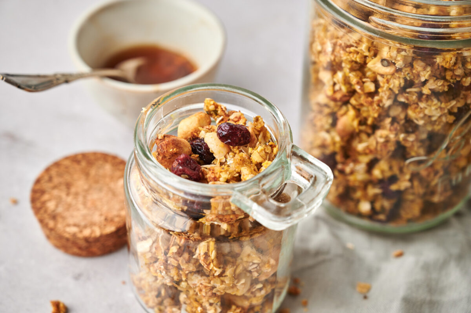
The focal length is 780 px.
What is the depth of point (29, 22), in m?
0.552
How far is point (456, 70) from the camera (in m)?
0.352
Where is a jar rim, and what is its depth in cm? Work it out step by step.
Pixel: (198, 186)
Edges: (135, 145), (292, 139)
Size in pixels = √((292 - 135)² + (145 - 139)²) = 157 px
Real size ≈ 6.5 cm
Distance from the camera = focal length · real size / size in pixels = 780 · 6.5 / 157 = 32.3 cm
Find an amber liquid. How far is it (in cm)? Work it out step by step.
Pixel: (154, 63)
Edges: (105, 61), (195, 69)
Size in pixels = √((195 - 105)² + (69 - 61)²) = 90 px
Real size ≈ 5.9 cm
Distance from the camera = focal length · real size / size in pixels = 780 · 5.9 / 90 = 51.1 cm
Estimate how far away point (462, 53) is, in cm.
34.9
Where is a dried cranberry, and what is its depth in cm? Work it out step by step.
Pixel: (233, 134)
Edges: (217, 130), (249, 138)
Size in pixels = √((249 - 217)² + (138 - 130)²) = 33 px
Real size ≈ 1.4 cm
Distance from the camera = focal length · real size / size in pixels = 780 · 1.4 / 33 = 33.1 cm
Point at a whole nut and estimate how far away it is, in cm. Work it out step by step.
Pixel: (170, 149)
Edges: (154, 155), (188, 142)
Size in pixels = √((188 - 154)² + (155 - 142)²) = 36 px
Real size ≈ 1.6 cm
Distance from the camera = focal length · real size / size in pixels = 780 · 1.6 / 36 = 34.7 cm
